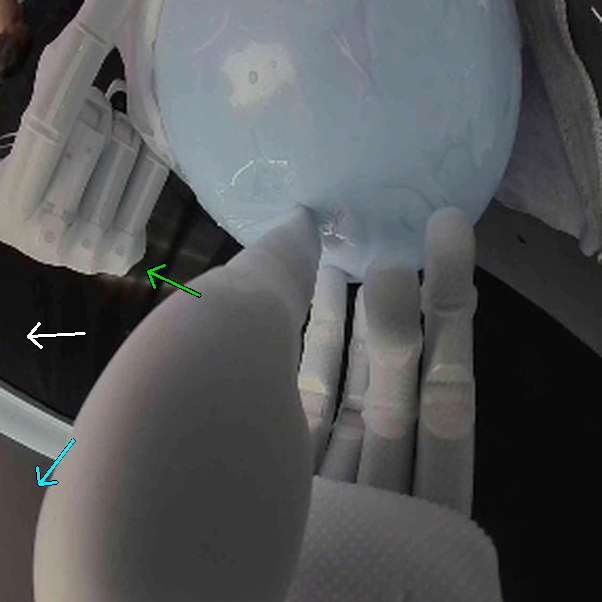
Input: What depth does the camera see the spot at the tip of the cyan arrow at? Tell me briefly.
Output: That's 78.3 cm.
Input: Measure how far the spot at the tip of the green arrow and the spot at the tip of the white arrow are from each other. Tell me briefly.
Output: Roughly 62.9 cm.
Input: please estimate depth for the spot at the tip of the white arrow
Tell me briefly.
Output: The spot at the tip of the white arrow sits about 86.6 cm away.
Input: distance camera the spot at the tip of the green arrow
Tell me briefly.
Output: 101.9 cm.
